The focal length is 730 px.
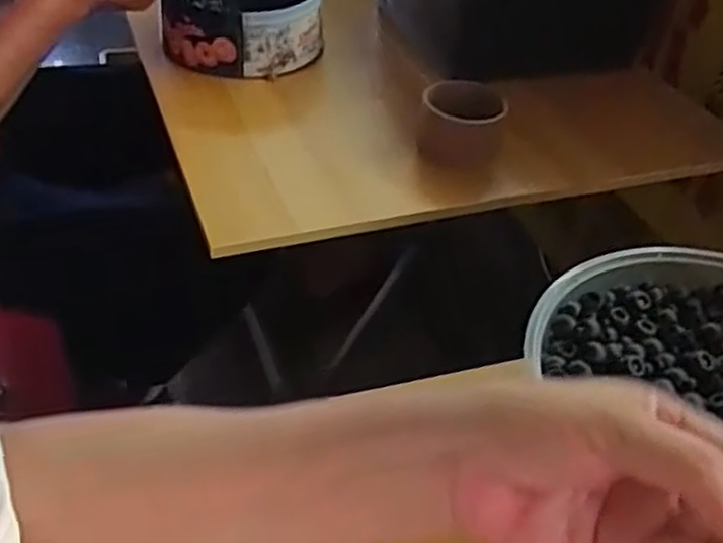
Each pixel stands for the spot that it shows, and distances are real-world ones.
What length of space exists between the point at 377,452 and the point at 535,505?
0.062m

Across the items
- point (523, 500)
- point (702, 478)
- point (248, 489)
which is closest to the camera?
point (702, 478)

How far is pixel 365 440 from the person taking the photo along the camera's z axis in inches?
11.31

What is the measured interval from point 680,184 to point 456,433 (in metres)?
0.801

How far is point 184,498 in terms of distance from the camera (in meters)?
0.305

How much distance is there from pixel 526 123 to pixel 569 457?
1.925 feet

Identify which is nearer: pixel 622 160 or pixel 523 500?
pixel 523 500

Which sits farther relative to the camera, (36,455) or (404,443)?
(36,455)

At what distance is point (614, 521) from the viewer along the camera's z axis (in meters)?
0.277

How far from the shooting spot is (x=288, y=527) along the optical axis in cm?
30.2

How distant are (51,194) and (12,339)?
0.586 ft

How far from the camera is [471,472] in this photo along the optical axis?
0.274 metres

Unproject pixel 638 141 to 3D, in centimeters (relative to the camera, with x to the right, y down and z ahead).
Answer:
(30.6, -14.4, 80.9)

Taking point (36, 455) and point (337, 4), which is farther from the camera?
point (337, 4)

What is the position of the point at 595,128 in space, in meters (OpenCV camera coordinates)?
(0.261, -0.160, 0.815)

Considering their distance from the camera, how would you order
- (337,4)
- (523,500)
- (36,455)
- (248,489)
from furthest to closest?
(337,4) > (36,455) > (248,489) > (523,500)

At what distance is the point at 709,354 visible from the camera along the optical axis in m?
0.433

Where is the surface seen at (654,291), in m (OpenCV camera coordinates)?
(0.187, 0.013, 0.466)

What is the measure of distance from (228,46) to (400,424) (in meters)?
0.630

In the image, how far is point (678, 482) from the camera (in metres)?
0.243

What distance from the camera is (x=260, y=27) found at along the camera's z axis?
2.618ft

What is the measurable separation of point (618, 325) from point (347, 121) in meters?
0.388

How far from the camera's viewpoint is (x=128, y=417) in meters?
0.344
